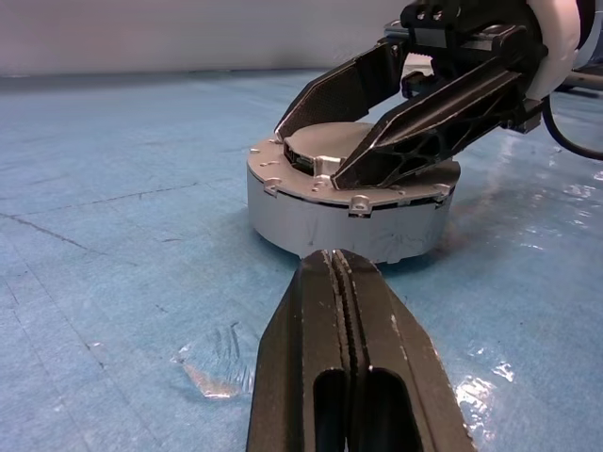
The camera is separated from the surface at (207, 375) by 0.110m.
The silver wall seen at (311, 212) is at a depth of 0.137m.
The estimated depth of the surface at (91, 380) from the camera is 0.106m.
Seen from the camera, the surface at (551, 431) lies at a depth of 0.102m.
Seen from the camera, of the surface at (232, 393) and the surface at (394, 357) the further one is the surface at (232, 393).
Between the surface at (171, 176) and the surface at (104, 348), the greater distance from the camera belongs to the surface at (171, 176).
